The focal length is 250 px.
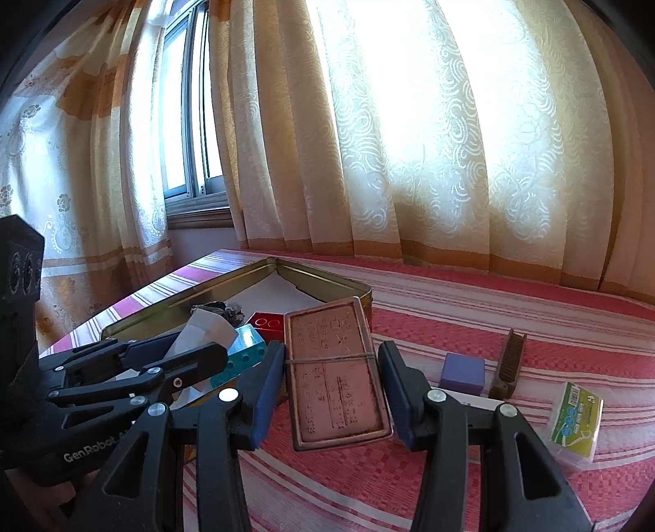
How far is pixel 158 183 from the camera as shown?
730mm

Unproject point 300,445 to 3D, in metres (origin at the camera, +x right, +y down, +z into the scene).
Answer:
(-0.013, 0.069, 0.089)

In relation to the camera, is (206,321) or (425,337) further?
(425,337)

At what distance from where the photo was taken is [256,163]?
1.553 ft

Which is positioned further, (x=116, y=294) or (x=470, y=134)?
(x=116, y=294)

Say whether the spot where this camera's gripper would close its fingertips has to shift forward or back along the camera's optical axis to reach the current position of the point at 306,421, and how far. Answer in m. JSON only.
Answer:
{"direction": "back", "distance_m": 0.034}

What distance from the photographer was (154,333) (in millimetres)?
269

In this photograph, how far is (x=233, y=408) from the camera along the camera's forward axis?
7.1cm

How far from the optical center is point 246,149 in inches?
18.37

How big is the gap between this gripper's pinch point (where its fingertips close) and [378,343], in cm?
14.6

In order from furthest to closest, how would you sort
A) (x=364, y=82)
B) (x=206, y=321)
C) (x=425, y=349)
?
(x=364, y=82) → (x=425, y=349) → (x=206, y=321)

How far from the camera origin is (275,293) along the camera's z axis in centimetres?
35.8

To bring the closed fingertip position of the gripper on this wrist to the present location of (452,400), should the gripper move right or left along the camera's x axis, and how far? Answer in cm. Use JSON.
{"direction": "right", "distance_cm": 4.1}

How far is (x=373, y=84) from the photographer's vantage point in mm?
334

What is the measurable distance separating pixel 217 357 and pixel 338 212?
0.385 metres

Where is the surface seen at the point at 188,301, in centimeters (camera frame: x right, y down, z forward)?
(-19.2, 2.6, 30.1)

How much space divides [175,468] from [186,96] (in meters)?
1.083

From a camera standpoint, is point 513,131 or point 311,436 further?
point 513,131

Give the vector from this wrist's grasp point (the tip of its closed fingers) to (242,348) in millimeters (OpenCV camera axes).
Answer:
(-80, 23, 81)

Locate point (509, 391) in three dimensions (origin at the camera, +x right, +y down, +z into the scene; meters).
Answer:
(0.152, 0.093, 0.159)

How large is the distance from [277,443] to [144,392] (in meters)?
0.115

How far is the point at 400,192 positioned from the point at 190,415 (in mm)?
459

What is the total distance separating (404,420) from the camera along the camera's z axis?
7.4 centimetres

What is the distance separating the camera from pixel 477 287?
35.2 centimetres

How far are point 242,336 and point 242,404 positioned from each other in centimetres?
16.2

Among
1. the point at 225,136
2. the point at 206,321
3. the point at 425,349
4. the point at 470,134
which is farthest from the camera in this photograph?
the point at 225,136

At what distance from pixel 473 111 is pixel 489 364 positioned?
0.348 meters
